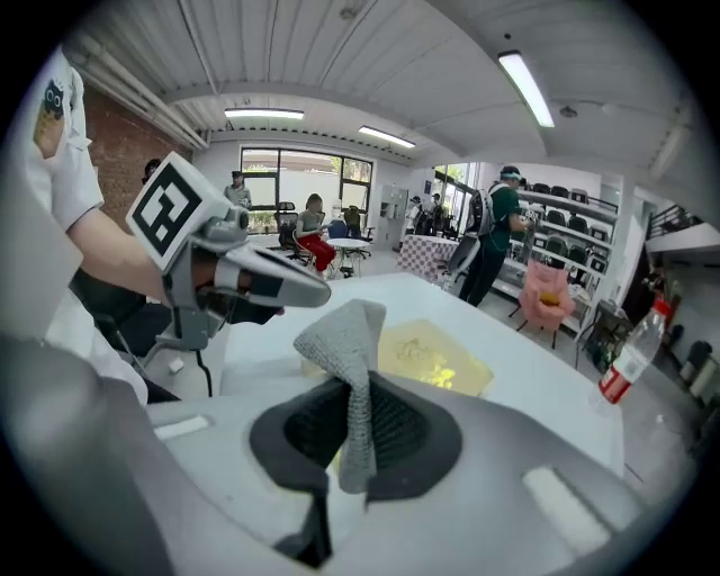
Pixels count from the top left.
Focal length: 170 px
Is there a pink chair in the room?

Yes, there is a pink chair near the shelves.

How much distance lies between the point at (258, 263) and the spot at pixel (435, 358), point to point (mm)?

255 millimeters

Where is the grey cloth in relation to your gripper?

Between the gripper's jaws

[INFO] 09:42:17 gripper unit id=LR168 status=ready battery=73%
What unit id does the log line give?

The unit id in the log line is LR168.

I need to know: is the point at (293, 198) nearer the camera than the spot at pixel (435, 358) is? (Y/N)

N

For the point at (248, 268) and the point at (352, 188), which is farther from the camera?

The point at (352, 188)

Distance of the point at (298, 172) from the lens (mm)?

3831 millimeters

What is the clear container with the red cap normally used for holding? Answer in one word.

Drinks

